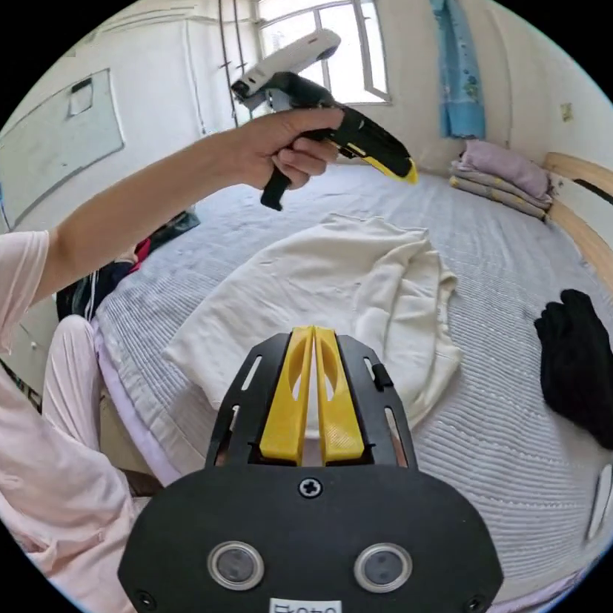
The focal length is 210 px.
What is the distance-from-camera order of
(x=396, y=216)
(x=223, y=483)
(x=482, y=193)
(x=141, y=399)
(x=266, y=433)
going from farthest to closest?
(x=482, y=193) > (x=396, y=216) > (x=141, y=399) > (x=266, y=433) > (x=223, y=483)

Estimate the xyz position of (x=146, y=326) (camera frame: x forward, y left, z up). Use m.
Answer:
(0.356, 0.331, -0.034)

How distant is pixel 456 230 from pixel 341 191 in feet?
1.74

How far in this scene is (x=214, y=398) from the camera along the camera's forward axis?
188 millimetres

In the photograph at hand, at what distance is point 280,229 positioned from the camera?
1.952ft

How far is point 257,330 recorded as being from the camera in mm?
256

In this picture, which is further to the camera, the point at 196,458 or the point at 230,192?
the point at 230,192

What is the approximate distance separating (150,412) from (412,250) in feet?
1.78

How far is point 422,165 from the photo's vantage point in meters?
1.26

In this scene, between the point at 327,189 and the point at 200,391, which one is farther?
the point at 327,189

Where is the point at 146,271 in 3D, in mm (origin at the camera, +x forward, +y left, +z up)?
(533, 493, 117)

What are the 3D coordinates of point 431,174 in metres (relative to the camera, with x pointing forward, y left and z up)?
(1.217, -0.906, 1.006)

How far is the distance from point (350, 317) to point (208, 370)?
20.3 cm

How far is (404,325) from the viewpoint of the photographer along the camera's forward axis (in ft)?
0.94

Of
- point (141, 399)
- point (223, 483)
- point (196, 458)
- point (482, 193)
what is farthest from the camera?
point (482, 193)

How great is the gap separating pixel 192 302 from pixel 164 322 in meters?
0.07

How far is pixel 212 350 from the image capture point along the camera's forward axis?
22.7 centimetres

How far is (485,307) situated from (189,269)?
0.66 metres

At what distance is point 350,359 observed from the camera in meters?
0.09

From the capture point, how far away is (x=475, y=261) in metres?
0.40

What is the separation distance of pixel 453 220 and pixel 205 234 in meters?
0.85

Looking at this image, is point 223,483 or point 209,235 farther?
point 209,235

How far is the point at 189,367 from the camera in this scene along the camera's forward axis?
0.685ft
